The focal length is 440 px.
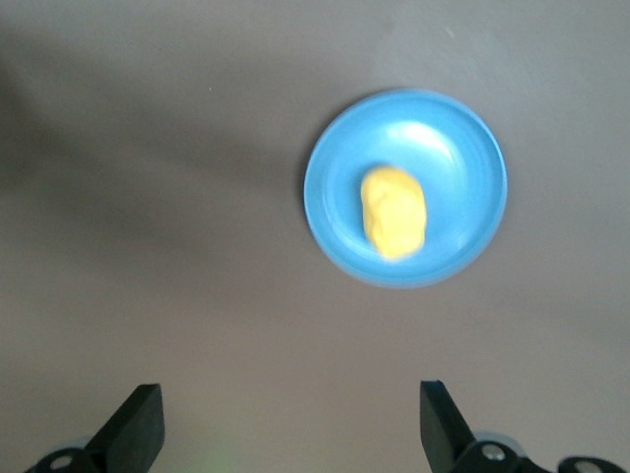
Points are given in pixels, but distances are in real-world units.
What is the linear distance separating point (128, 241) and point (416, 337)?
34.5 centimetres

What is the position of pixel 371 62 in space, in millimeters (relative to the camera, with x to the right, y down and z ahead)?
(53, -162, 405)

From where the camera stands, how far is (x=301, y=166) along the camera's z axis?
44.5 centimetres

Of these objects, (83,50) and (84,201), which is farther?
(84,201)

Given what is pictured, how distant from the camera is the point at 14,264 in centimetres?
51.0

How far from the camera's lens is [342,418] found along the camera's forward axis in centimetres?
55.8

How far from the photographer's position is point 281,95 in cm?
42.1

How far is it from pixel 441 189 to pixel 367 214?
0.276ft

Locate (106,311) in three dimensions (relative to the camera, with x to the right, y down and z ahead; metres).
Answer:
(-0.248, 0.090, 0.524)

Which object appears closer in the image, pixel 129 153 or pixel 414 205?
pixel 414 205

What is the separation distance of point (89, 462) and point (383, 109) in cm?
37.0

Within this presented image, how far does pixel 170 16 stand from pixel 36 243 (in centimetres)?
29.6

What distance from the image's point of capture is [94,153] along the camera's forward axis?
0.455 meters

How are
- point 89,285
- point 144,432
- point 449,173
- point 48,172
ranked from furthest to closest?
point 89,285 > point 48,172 > point 449,173 > point 144,432

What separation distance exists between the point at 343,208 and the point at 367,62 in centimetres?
14.2

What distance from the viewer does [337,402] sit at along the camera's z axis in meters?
0.550

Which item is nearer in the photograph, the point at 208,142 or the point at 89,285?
the point at 208,142

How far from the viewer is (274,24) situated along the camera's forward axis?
398 mm

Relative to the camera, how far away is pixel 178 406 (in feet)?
1.868

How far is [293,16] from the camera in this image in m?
0.395

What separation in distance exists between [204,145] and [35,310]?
0.303 m

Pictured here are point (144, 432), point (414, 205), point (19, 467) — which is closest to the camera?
point (144, 432)

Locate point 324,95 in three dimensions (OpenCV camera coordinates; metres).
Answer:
(0.009, -0.135, 0.418)
